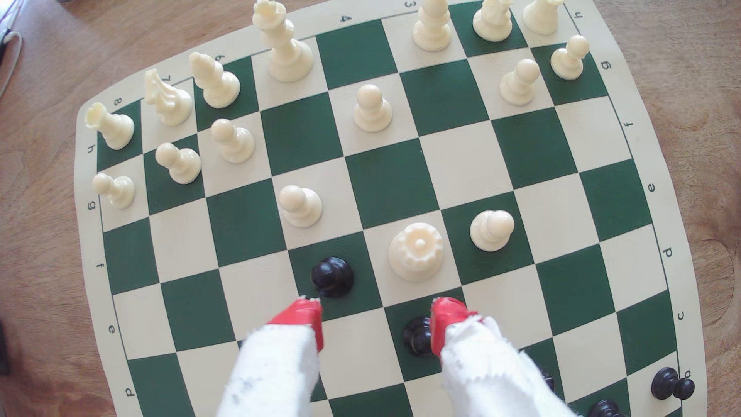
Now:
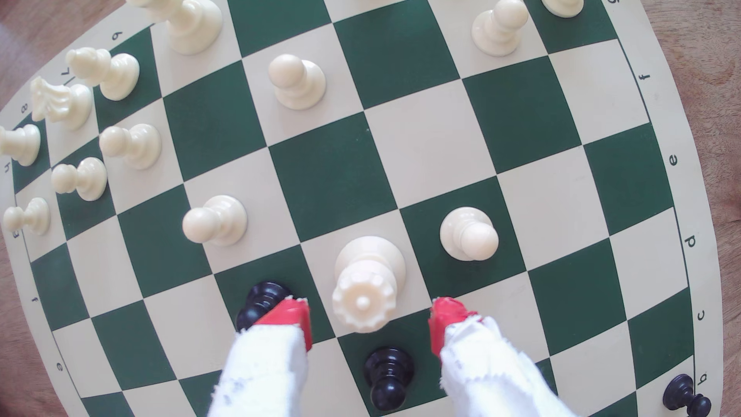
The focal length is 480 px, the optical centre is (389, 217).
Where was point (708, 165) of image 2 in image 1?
[682, 193]
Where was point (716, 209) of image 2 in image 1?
[690, 228]
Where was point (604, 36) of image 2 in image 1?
[598, 93]
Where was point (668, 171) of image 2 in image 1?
[647, 196]
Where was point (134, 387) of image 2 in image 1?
[189, 348]
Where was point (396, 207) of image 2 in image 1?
[438, 208]
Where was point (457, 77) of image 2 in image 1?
[488, 118]
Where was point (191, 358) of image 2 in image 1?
[254, 322]
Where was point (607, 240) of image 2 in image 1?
[597, 245]
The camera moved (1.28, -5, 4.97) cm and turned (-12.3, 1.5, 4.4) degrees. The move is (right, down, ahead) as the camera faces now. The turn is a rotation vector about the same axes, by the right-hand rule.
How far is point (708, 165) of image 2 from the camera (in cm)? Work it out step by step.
Match in image 1: (682, 193)
Lens distortion: too large to triangulate
Depth ≈ 16.9 cm
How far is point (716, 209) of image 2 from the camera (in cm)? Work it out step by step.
Match in image 1: (690, 228)
Lens distortion: too large to triangulate
Depth ≈ 17.0 cm
